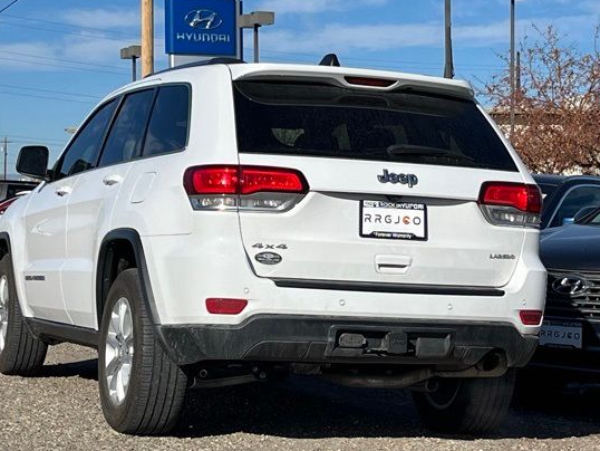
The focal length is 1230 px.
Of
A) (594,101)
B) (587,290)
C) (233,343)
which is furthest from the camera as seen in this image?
(594,101)

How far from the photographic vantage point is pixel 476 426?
6.70 metres

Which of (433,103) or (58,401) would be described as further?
(58,401)

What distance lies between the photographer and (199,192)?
5.67 metres

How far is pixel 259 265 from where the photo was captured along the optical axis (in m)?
5.62

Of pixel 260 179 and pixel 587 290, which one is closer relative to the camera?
pixel 260 179

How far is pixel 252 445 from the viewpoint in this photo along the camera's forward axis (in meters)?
6.21

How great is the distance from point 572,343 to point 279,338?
2484mm

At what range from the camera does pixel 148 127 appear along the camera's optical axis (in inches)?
263

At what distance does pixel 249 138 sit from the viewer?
5.77 m

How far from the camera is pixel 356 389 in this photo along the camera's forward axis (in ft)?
28.3

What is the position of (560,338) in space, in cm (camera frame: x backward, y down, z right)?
(-747, 68, 157)

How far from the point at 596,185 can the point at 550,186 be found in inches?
23.0

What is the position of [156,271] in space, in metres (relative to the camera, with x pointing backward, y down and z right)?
(-5.83, 0.22, -0.68)

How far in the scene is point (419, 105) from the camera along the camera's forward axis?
20.7 ft

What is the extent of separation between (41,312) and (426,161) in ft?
9.87

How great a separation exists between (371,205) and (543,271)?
1019 mm

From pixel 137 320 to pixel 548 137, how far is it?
28.4m

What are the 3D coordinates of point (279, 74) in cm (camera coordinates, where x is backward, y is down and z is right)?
(-602, -74, -10)

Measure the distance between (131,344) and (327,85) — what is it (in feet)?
5.35

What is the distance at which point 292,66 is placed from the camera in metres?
6.04

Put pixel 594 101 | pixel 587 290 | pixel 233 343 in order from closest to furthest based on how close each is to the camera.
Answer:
pixel 233 343, pixel 587 290, pixel 594 101

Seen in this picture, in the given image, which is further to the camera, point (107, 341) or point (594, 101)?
point (594, 101)
